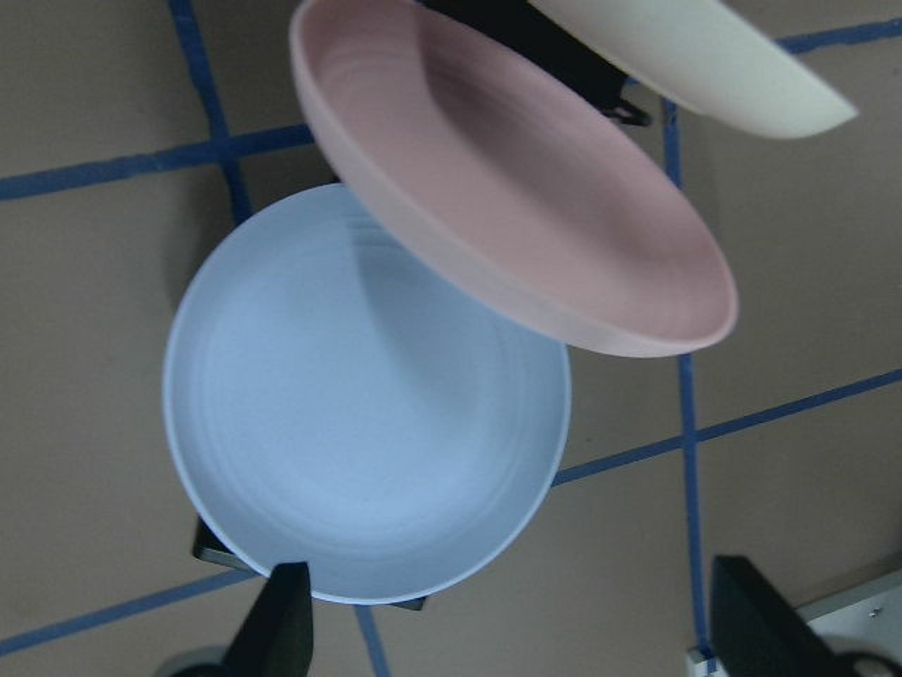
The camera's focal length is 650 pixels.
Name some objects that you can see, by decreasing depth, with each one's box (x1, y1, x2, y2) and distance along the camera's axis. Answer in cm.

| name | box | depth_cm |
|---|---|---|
| white plate | [163, 185, 569, 604] | 34.3 |
| pink plate | [290, 0, 737, 357] | 28.7 |
| white plate | [530, 0, 857, 138] | 18.7 |

